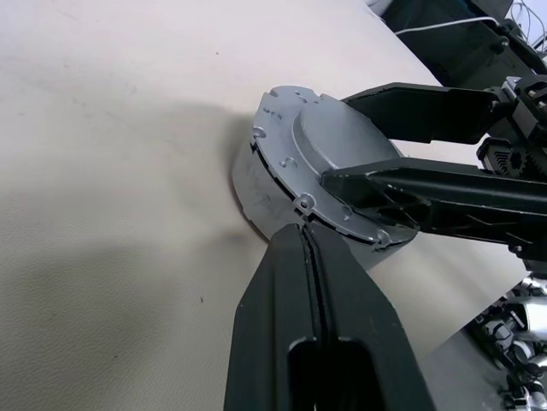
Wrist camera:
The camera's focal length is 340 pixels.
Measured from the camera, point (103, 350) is 9 cm away.
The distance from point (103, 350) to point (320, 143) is 10 cm.
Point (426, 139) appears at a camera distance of 17 cm.
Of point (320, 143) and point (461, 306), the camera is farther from point (461, 306).
